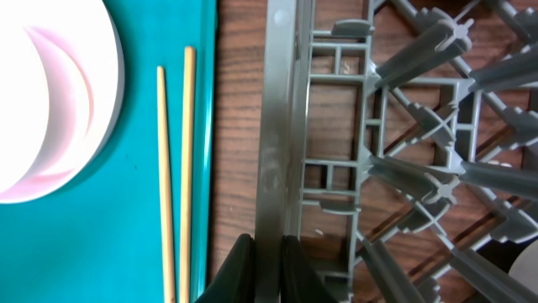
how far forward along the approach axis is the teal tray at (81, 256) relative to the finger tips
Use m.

Approximately 0.085 meters.

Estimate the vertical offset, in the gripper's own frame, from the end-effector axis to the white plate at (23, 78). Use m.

0.045 meters up.

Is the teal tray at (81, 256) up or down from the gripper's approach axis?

Down.

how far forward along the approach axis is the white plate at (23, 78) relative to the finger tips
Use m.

Approximately 0.079 meters.

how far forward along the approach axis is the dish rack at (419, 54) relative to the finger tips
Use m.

Approximately 0.068 meters.

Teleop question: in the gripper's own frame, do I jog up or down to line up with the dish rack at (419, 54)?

Up.

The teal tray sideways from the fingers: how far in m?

0.145 meters left.

